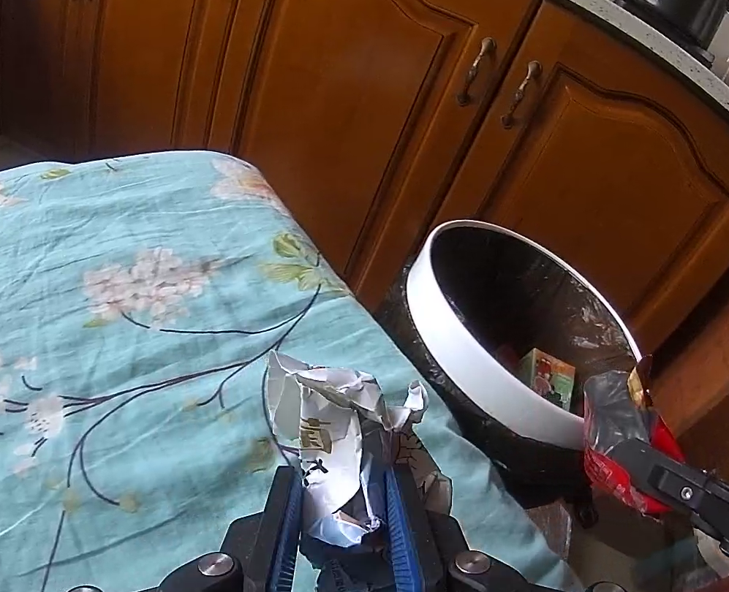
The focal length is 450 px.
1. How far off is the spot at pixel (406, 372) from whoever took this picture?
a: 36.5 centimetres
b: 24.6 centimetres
b
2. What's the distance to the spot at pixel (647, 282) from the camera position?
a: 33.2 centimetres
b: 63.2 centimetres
b
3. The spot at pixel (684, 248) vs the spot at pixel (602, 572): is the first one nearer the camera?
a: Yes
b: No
a
